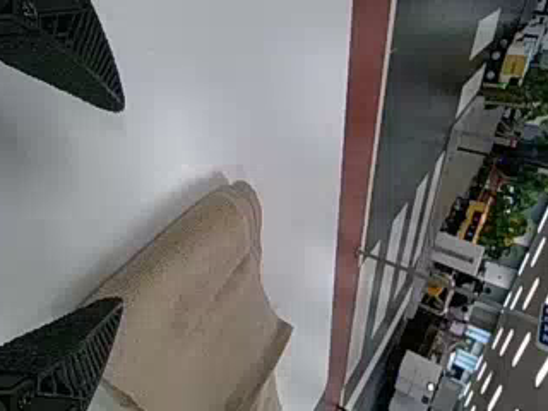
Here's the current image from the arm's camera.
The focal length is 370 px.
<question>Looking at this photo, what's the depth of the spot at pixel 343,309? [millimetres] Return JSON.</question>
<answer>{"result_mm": 3693}</answer>
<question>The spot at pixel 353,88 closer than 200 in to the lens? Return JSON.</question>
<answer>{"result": true}</answer>
